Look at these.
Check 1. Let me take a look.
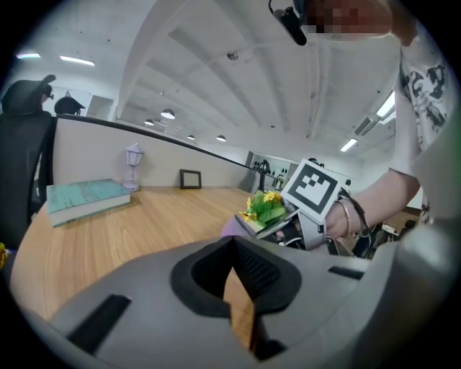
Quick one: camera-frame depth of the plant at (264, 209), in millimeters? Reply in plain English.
The plant at (264, 209) lies at roughly 262 mm from the camera.

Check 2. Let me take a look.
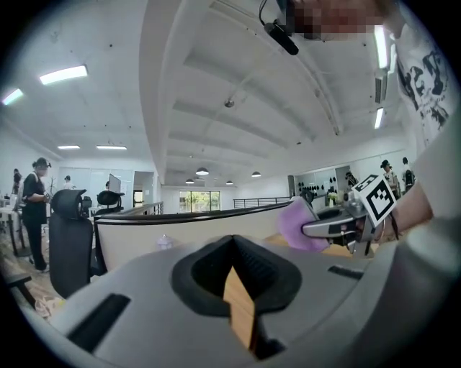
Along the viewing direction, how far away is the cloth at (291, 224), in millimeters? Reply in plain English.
The distance between the lens and the cloth at (291, 224) is 210 mm.

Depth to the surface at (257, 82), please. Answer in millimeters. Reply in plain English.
The camera is separated from the surface at (257, 82) by 1924 mm.

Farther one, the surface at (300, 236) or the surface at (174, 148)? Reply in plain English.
Measured from the camera, the farther of the surface at (300, 236) and the surface at (174, 148) is the surface at (174, 148).

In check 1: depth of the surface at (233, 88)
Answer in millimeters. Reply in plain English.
The range from the camera to the surface at (233, 88) is 2865 mm.

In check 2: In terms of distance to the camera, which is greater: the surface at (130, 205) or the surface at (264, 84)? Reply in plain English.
Between the surface at (130, 205) and the surface at (264, 84), the one lying at greater depth is the surface at (130, 205).

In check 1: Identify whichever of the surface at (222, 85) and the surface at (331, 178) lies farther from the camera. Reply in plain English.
Of the surface at (222, 85) and the surface at (331, 178), the more remote from the camera is the surface at (222, 85).

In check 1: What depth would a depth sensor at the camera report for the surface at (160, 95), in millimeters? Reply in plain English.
The range from the camera to the surface at (160, 95) is 3117 mm.

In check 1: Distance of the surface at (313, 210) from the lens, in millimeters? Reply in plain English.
The camera sees the surface at (313, 210) at a depth of 111 mm.

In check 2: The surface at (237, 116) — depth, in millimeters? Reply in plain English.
Along the camera's viewing axis, the surface at (237, 116) is 3060 mm out.

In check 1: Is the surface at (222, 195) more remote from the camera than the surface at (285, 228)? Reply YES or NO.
YES

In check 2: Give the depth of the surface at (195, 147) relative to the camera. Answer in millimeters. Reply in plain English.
The camera sees the surface at (195, 147) at a depth of 4344 mm.

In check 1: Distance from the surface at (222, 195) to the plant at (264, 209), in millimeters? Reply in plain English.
The plant at (264, 209) and the surface at (222, 195) sit about 449 mm from each other.

